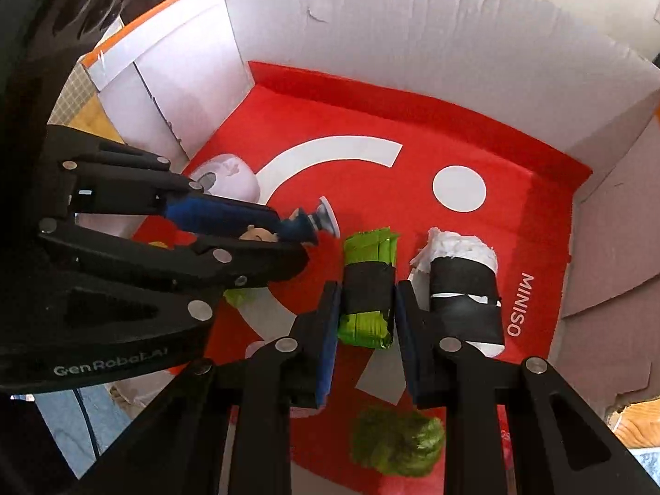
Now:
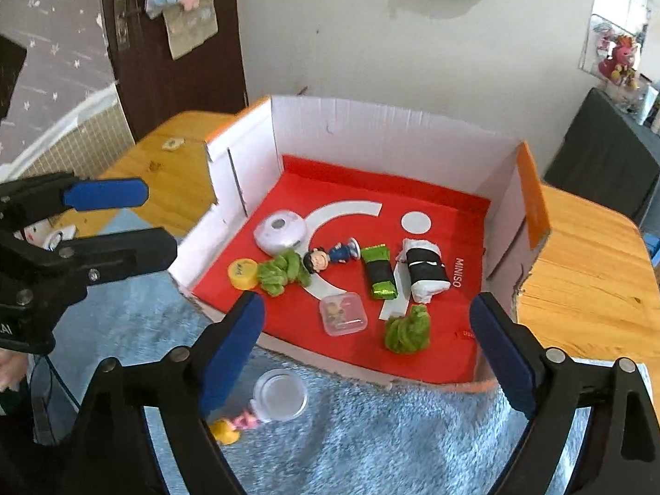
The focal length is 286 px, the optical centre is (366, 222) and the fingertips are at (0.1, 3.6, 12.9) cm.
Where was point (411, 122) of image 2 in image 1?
[465, 1]
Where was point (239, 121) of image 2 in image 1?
[155, 17]
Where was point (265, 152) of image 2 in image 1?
[215, 59]
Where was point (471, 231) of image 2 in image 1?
[552, 221]
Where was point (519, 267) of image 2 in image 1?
[645, 369]
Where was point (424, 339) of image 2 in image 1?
[424, 473]
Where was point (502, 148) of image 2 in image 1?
[632, 81]
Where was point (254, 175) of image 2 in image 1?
[195, 96]
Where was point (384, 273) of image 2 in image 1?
[378, 291]
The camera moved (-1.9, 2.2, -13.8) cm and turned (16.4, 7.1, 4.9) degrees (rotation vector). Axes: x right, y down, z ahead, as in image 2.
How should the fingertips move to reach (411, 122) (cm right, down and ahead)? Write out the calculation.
Match in image 1: (465, 1)
Lens distortion: too large to triangulate
Depth by eye ≈ 26.9 cm
Right of the camera ≈ 4.5 cm
Down from the camera ≈ -9.9 cm
Offset = (right, down, depth) - fingertips = (4.5, -9.9, 26.9) - (0.1, 3.6, 12.9) = (4.4, -13.5, 14.0) cm
Between the fingers? no
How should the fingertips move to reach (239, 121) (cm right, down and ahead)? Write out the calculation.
Match in image 1: (155, 17)
Lens distortion: too large to triangulate
Depth by eye ≈ 24.7 cm
Right of the camera ≈ -12.4 cm
Down from the camera ≈ -9.8 cm
Offset = (right, down, depth) - fingertips = (-12.4, -9.8, 24.7) - (0.1, 3.6, 12.9) = (-12.5, -13.4, 11.8) cm
Between the fingers? no
